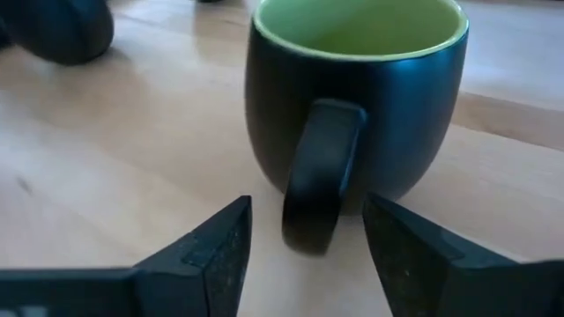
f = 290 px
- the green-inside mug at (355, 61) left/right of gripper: right
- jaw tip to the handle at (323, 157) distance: 3 cm
